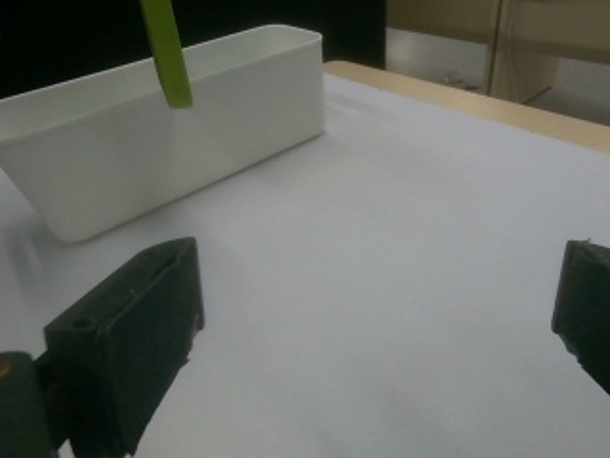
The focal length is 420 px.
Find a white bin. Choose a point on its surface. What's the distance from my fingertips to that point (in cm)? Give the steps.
Where the fingertips would meet: at (371, 253), depth ≈ 11.2 cm
White bin: at (153, 124), depth ≈ 31.1 cm
Ahead = object depth - fingertip depth = 31.1 - 11.2 = 19.9 cm
Right of the fingertips ≈ -14.8 cm
Down from the fingertips ≈ -8.5 cm
Distance = √(ahead² + right² + down²) = √(19.9² + (-14.8)² + (-8.5)²) = 26.2 cm
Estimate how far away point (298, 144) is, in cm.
41.5
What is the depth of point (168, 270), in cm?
7.6
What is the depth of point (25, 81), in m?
0.771
